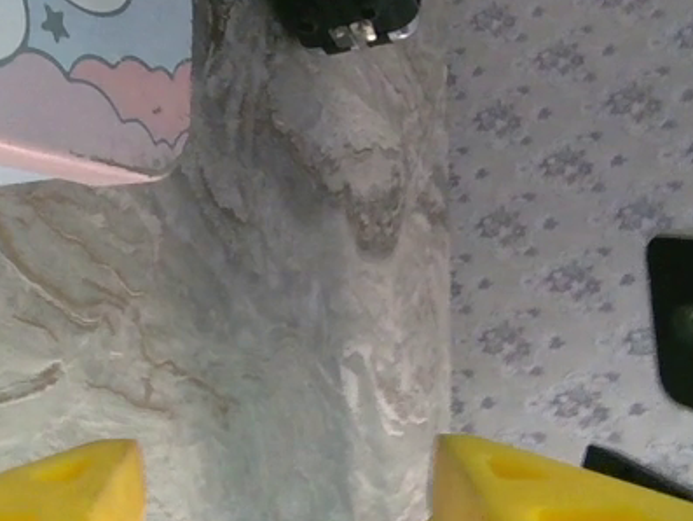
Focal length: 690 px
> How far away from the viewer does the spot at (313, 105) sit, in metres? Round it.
0.38 m
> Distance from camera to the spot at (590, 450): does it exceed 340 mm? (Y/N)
N
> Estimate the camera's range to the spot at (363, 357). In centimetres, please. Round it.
43 cm
